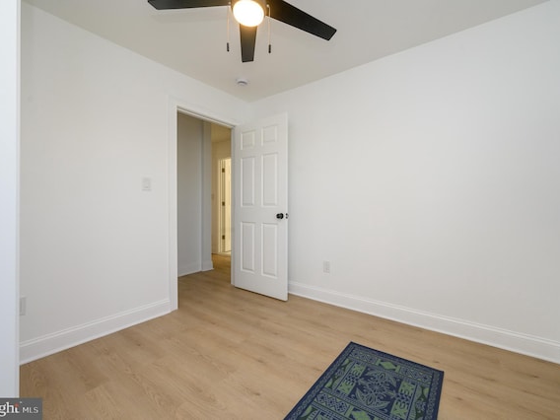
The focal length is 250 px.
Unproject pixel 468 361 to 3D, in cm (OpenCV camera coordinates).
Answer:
(131, 104, 167)

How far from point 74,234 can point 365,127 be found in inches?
107

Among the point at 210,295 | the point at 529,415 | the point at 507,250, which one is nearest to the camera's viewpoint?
the point at 529,415

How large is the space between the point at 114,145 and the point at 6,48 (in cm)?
142

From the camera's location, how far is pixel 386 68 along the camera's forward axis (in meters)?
2.35

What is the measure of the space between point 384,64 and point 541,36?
3.59 ft

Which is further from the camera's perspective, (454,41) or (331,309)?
(331,309)

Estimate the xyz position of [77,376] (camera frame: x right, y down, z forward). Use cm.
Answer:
(-127, 105, 162)

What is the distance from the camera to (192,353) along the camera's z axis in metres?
1.84

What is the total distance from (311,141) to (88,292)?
254 centimetres

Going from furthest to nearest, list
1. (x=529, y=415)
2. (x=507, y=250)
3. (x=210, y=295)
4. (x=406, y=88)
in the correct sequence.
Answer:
(x=210, y=295)
(x=406, y=88)
(x=507, y=250)
(x=529, y=415)

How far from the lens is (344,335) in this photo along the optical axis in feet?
6.71

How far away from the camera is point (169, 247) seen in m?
2.58

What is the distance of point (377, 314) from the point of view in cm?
240

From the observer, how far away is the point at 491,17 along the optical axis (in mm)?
1800

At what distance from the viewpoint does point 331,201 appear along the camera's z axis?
2.73 metres

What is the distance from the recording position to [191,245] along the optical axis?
13.5 ft

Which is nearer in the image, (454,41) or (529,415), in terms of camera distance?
(529,415)

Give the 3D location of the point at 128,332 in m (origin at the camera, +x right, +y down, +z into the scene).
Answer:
(-1.28, 1.04, 2.17)

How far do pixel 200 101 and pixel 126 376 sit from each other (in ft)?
8.54

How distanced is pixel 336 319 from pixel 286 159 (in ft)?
5.73

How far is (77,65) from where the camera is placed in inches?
80.0

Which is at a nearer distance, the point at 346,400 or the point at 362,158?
the point at 346,400
